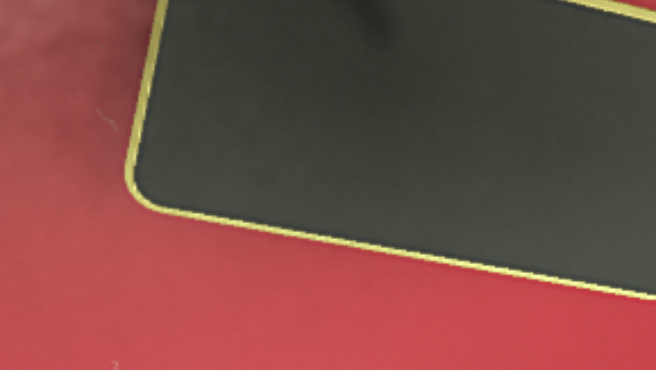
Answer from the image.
Roughly how far is the phone near [436, 107] from the surface at [32, 30] in the actual scene? No need to be exact. Write numbers in words. Four inches.
Estimate the true distance between the surface at [362, 146] and the surface at [382, 26]. No need to be exact. Write numbers in words. One inch.
Guess how far the surface at [32, 30] is from the lens. No need to be exact. Write numbers in words. Eight inches.
